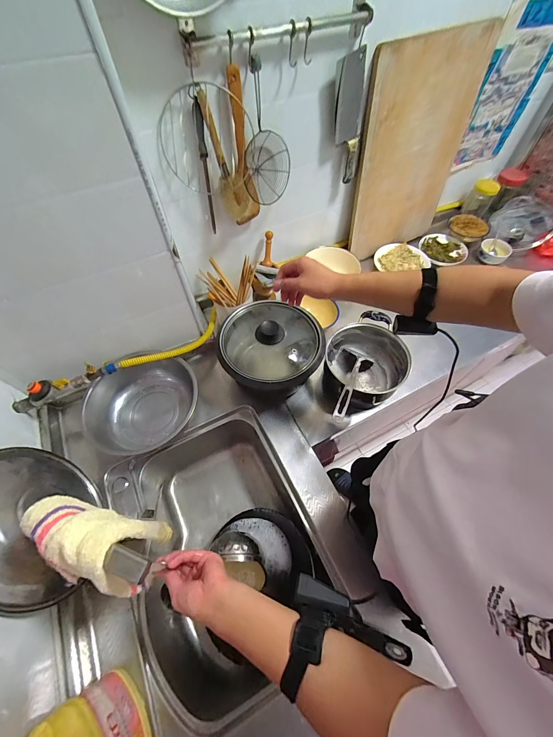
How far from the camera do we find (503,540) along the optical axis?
10.15 inches

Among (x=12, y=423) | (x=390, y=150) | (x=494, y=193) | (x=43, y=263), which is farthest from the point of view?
(x=494, y=193)

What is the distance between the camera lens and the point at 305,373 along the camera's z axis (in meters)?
0.715

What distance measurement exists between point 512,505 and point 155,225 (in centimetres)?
68.4

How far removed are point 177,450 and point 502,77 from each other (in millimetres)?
1413

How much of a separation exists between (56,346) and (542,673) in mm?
868

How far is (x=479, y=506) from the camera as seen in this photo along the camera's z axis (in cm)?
30.3

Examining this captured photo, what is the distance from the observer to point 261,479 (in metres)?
0.905

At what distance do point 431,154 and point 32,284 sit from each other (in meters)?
1.118

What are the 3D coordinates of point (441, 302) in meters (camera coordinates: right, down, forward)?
(0.252, -0.101, 0.452)

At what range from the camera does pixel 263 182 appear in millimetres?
762

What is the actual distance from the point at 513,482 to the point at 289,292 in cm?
43.0

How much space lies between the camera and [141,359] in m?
0.736

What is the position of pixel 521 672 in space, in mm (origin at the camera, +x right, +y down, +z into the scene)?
(164, 203, 198)

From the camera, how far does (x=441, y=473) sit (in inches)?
14.92

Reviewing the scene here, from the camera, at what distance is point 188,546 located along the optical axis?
2.680 ft

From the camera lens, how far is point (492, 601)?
232mm

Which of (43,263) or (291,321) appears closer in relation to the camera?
(43,263)

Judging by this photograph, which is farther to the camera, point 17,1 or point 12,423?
point 12,423

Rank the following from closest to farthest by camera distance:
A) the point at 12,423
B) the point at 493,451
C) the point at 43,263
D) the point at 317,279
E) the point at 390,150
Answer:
the point at 493,451, the point at 317,279, the point at 43,263, the point at 12,423, the point at 390,150

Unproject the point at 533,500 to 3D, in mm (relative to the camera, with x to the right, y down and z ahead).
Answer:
(227, 116, 261)

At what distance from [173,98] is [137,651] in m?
1.067

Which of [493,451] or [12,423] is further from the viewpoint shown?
[12,423]
